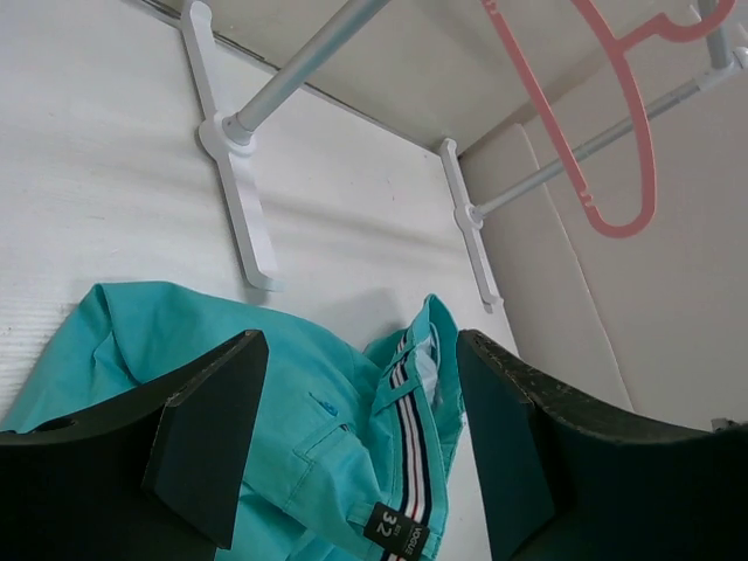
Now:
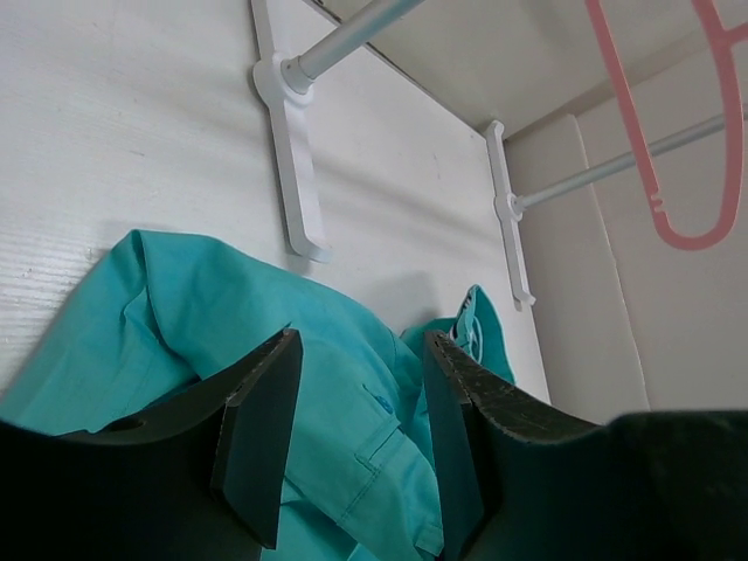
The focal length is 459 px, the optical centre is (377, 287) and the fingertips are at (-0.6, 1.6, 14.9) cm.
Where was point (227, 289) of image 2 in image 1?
[182, 324]
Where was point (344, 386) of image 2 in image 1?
[290, 395]
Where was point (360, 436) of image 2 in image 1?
[300, 435]
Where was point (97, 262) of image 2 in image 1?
[68, 315]
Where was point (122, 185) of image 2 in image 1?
[85, 247]
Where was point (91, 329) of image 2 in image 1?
[64, 371]
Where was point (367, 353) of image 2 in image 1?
[323, 366]
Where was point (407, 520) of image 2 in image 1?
[340, 500]
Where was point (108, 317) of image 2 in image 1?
[79, 360]
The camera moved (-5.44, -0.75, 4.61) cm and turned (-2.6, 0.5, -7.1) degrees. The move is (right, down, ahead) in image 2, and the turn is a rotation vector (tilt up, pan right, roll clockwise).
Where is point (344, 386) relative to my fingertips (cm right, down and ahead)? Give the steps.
Match in image 1: (290, 395)
Lens distortion: small
Corrected for the turn = (290, 395) rotated by (2.6, -0.5, 7.1) degrees = (275, 362)
Parallax in x = 275 - 344 = -69 px
Pixels from centre = 275 - 377 = -102 px
Depth = (focal length * move right - pixels from centre * move ahead) / parallax = (459 * (-5.44) - (-102) * 4.61) / (-69) = (-2496.96 - (-470.22)) / (-69) = -2026.74 / (-69) = 29.4 cm
Right of the camera = (x - centre x) * depth / focal length = (344 - 377) * 29.4 / 459 = -2.1 cm
Down from the camera = (y - centre y) * depth / focal length = (386 - 287) * 29.4 / 459 = 6.3 cm
Offset = (right, down, depth) - fingertips = (-2.1, 6.3, 29.4) - (-0.6, 1.6, 14.9) = (-1.5, 4.7, 14.5) cm
Would closing now pinch that exact spot? no
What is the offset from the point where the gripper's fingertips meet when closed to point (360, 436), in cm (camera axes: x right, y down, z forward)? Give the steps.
Match in image 1: (300, 435)
Lens distortion: small
Corrected for the turn = (300, 435) rotated by (2.6, -0.5, 7.1) degrees = (281, 402)
Parallax in x = 281 - 360 = -79 px
Pixels from centre = 281 - 377 = -96 px
Depth = (focal length * move right - pixels from centre * move ahead) / parallax = (459 * (-5.44) - (-96) * 4.61) / (-79) = (-2496.96 - (-442.56)) / (-79) = -2054.4 / (-79) = 26.0 cm
Right of the camera = (x - centre x) * depth / focal length = (360 - 377) * 26.0 / 459 = -1.0 cm
Down from the camera = (y - centre y) * depth / focal length = (436 - 287) * 26.0 / 459 = 8.4 cm
Offset = (right, down, depth) - fingertips = (-1.0, 8.4, 26.0) - (-0.6, 1.6, 14.9) = (-0.4, 6.8, 11.1) cm
Would closing now pinch that exact spot? no
